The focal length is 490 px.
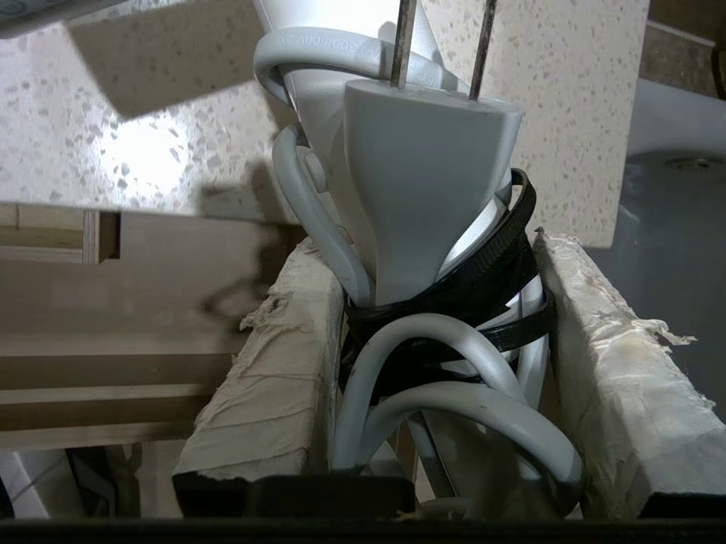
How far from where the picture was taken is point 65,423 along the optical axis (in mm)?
606

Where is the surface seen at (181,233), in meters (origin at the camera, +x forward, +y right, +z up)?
(0.710, -0.258, 0.056)

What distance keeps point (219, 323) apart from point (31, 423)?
0.253 m

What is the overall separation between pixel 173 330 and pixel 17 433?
217mm

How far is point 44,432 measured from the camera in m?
0.577

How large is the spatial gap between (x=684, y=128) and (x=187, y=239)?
0.677 meters

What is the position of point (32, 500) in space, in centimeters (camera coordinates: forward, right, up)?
(71.8, -47.0, -32.7)

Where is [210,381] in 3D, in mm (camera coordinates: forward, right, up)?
(753, -231, -168)

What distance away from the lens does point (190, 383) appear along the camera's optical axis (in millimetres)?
737

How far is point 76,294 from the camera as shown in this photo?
2.239 feet

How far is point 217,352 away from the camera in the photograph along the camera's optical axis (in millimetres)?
750

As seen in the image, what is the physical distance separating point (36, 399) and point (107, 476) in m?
0.274

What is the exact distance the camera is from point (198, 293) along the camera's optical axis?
729 mm

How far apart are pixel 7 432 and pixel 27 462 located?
0.182m

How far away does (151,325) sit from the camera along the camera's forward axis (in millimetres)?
717

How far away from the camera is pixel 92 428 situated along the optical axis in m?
0.595

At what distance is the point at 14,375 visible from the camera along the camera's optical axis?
26.74 inches
